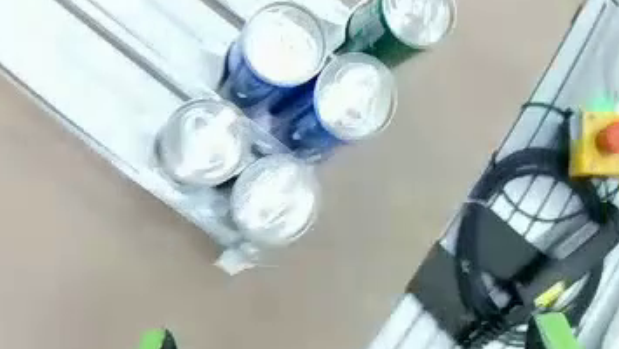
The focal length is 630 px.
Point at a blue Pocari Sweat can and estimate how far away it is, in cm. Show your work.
Pixel: (278, 53)
Endpoints: (243, 31), (299, 87)
Size in the image = √((299 − 243)² + (87 − 31)²) = 79 px
True size ≈ 4.6 cm
Distance = focal length × true size / size in the image = 630 × 4.6 / 79 = 36.7 cm
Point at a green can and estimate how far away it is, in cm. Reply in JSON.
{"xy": [408, 14], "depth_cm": 38.5}
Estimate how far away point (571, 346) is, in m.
0.117
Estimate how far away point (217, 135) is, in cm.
36.7
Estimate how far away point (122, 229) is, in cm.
46.9
